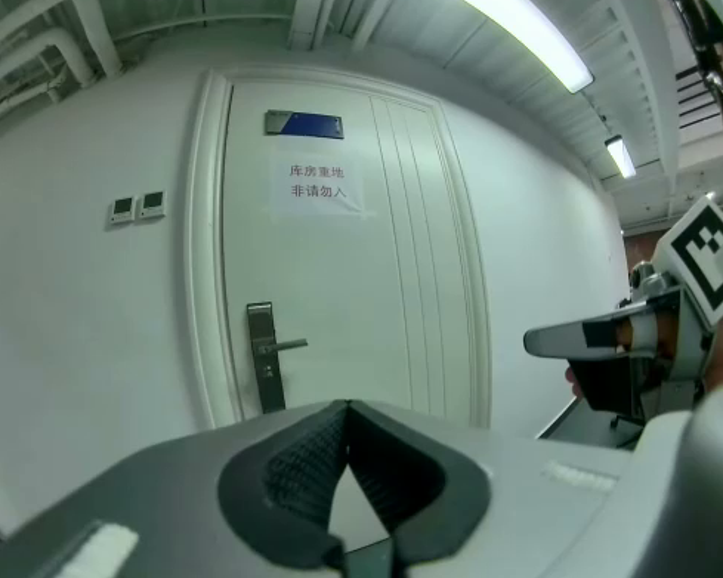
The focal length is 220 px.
**Question:** Tell me the distance from the viewpoint to point (x=543, y=232). Measure in centimeters. No need to be exact.
**Answer:** 114 centimeters

**Question:** Find the depth of point (x=528, y=283). Measure in centimeters. No need to be exact.
**Answer:** 102 centimeters

**Question:** What depth does the camera see point (x=448, y=392) at, in centimeters? No need to be exact.
**Answer:** 79 centimeters

**Question:** What's the range from the camera to point (x=210, y=422), in centimeters? No need to be exact.
**Answer:** 49 centimeters

**Question:** Which is nearest the camera out of point (x=229, y=170) and point (x=216, y=419)?
**Answer:** point (x=216, y=419)

**Question:** What's the depth to point (x=405, y=231), in centimeters? No need to be exact.
**Answer:** 78 centimeters

**Question:** Could you tell me how far apart point (x=216, y=419) and point (x=543, y=232) really are, in centimeters? No need to be exact.
**Answer:** 180 centimeters

